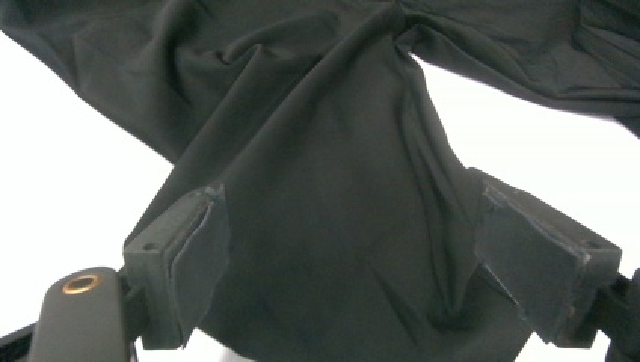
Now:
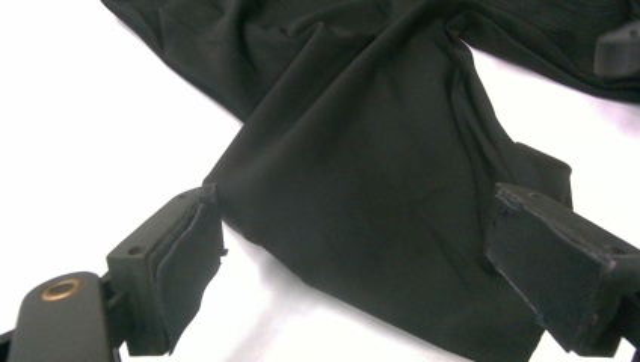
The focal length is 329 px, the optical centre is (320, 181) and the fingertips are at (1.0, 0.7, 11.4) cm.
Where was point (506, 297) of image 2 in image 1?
[465, 347]
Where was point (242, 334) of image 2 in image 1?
out of view
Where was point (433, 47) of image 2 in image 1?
[383, 66]
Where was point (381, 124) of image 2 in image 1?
[324, 160]
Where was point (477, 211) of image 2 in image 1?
[431, 256]
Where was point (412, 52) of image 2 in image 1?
[360, 72]
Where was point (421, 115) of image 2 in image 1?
[369, 145]
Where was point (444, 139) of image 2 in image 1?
[393, 171]
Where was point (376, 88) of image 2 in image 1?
[319, 118]
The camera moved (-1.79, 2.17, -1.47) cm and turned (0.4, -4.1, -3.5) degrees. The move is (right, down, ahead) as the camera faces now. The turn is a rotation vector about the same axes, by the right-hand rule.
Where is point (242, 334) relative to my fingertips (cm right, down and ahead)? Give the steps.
Match in image 1: out of view, so can't triangulate
Depth ~ 13.3 cm
Right of the camera = (x - centre x) * depth / focal length = (242 - 320) * 13.3 / 329 = -3.2 cm
Down from the camera = (y - centre y) * depth / focal length = (334 - 181) * 13.3 / 329 = 6.2 cm
From the fingertips = (right, down, depth) - fingertips = (-3.2, 6.2, 13.3) - (1.0, 0.7, 11.4) = (-4.2, 5.5, 1.9) cm
Would closing now pinch that exact spot? no
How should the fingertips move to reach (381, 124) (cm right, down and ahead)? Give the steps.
Match in image 1: (324, 160)
Lens distortion: small
Corrected for the turn = (324, 160) rotated by (-0.4, 4.1, 3.5) degrees = (349, 163)
Parallax in y = 163 - 124 = 39 px
Pixels from centre = 163 - 181 = -18 px
Depth = (focal length * move down - pixels from centre * move ahead) / parallax = (329 * 2.17 - (-18) * (-1.47)) / 39 = (713.93 - 26.46) / 39 = 687.47 / 39 = 17.6 cm
Right of the camera = (x - centre x) * depth / focal length = (381 - 320) * 17.6 / 329 = 3.3 cm
Down from the camera = (y - centre y) * depth / focal length = (124 - 181) * 17.6 / 329 = -3.0 cm
From the fingertips = (right, down, depth) - fingertips = (3.3, -3.0, 17.6) - (1.0, 0.7, 11.4) = (2.3, -3.7, 6.2) cm
Would closing now pinch that exact spot? no
